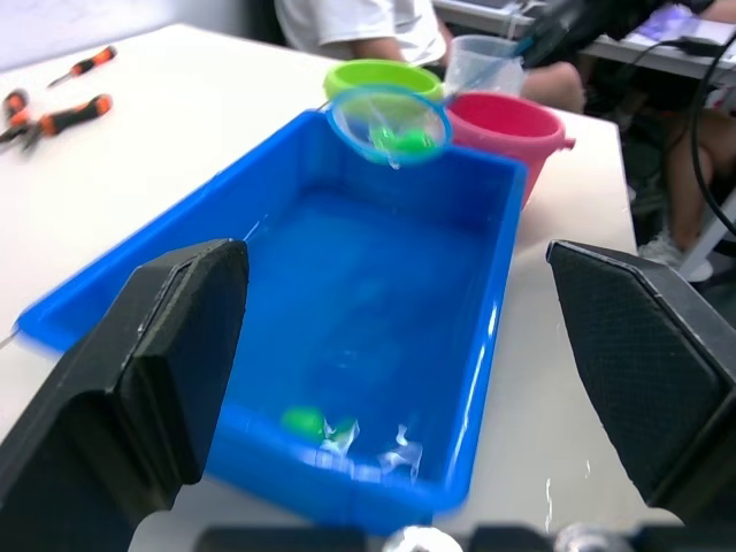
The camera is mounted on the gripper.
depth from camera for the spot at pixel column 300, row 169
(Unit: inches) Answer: Approximately 14.5 in.
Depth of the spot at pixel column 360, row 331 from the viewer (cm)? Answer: About 28.2 cm.
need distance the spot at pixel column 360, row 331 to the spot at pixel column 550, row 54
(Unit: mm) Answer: It comes to 253 mm.
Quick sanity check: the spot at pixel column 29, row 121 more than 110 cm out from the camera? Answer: no
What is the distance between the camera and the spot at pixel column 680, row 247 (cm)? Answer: The spot at pixel column 680, row 247 sits about 139.4 cm away.
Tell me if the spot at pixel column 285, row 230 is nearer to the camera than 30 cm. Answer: no
